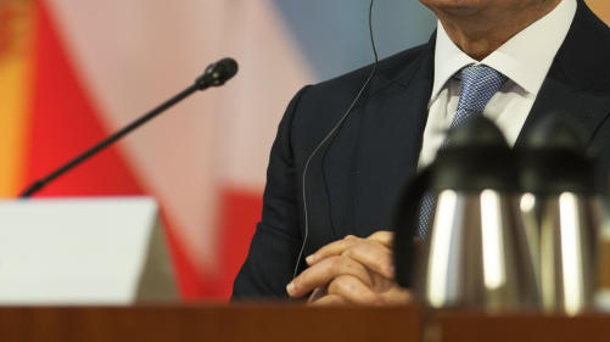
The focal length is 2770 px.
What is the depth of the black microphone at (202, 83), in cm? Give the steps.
Edges: (19, 194), (238, 65)
Actual size across the view: about 38.8 cm
Apparent size = sqrt((238 - 19)^2 + (194 - 65)^2) = 254 px
Distance from the camera = focal length * actual size / apparent size = 2770 * 38.8 / 254 = 423.1 cm
